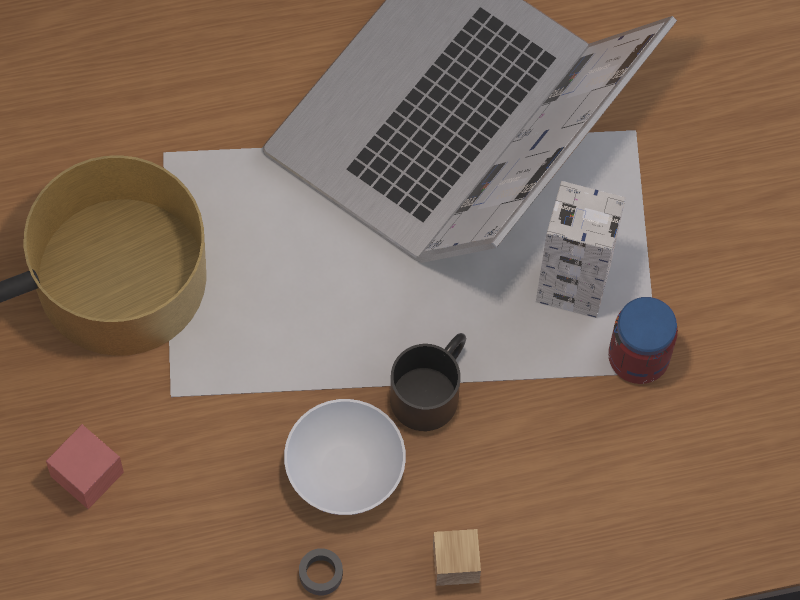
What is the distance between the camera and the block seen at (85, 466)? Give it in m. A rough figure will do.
The block seen at (85, 466) appears at a camera distance of 3.2 meters.
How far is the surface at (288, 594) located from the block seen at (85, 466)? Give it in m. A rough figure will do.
The real-world distance between the surface at (288, 594) and the block seen at (85, 466) is approximately 0.3 meters.
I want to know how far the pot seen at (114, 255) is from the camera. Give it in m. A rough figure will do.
The z-distance from the camera to the pot seen at (114, 255) is 3.3 meters.
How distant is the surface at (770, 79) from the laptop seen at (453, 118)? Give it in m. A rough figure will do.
The distance from the laptop seen at (453, 118) to the surface at (770, 79) is 0.4 meters.
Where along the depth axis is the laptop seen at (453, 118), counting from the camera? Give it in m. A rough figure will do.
The estimated depth of the laptop seen at (453, 118) from the camera is 3.4 meters.
